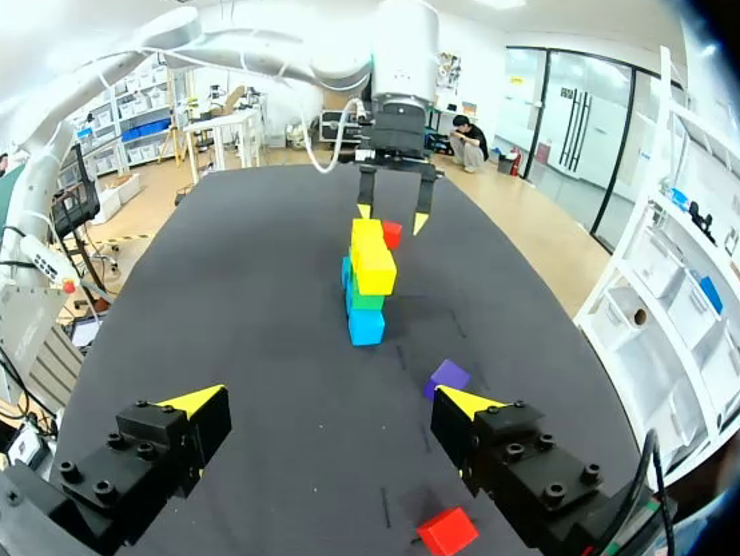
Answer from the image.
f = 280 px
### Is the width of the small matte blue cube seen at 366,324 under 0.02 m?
No.

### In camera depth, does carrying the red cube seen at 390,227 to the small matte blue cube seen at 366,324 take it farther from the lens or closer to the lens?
closer

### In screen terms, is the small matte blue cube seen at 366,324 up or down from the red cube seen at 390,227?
down

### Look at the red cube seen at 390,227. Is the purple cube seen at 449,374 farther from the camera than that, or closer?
closer

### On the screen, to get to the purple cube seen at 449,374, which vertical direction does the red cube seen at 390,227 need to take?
down

